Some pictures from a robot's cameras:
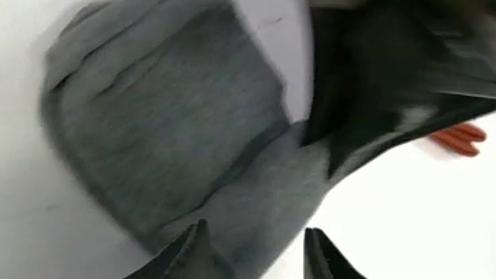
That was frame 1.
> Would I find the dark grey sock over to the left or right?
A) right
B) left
B
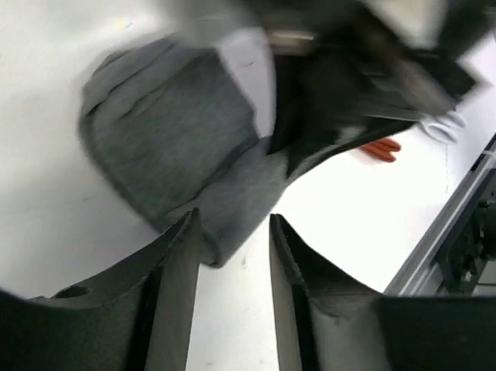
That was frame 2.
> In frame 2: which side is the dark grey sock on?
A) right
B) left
B
